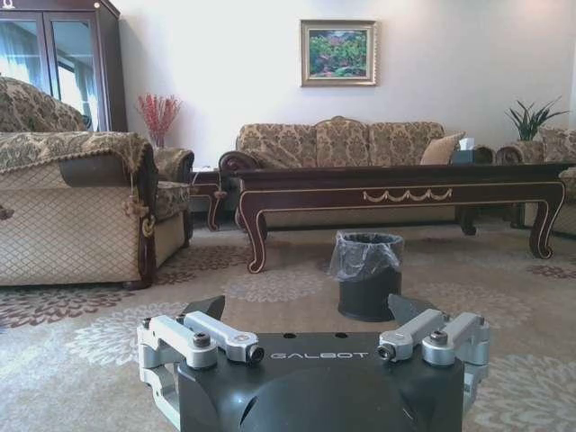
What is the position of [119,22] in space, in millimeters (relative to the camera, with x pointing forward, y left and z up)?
(3421, 1656, 1930)

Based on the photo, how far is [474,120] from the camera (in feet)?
12.30

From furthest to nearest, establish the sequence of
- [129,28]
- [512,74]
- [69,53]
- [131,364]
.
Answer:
[512,74], [129,28], [69,53], [131,364]

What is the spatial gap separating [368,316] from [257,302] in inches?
16.64

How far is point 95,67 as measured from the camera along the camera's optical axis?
3077 millimetres

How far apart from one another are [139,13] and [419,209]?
3.21 meters

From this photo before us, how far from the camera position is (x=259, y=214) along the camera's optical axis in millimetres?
1695

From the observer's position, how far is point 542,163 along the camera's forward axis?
5.752ft

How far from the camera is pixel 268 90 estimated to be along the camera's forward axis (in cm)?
360.5

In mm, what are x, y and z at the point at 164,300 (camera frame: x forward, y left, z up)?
(1403, 496, -316)

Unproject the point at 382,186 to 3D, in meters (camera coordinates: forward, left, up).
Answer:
(1.729, -0.453, 0.166)

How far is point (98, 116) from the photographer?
3.14 m

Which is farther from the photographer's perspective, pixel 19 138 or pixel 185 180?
pixel 185 180

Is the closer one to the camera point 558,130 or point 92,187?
point 92,187

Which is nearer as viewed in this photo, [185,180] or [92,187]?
[92,187]

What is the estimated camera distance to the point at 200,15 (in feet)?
11.34

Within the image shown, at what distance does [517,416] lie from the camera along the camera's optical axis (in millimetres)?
699

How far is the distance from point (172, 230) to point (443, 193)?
1.45 meters

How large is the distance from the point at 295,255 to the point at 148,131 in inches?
91.10

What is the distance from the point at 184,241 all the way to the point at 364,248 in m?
1.46

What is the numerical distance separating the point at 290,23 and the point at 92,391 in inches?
142.93

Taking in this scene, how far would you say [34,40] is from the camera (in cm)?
304.1

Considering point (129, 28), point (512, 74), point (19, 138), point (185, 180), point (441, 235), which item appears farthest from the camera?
point (512, 74)
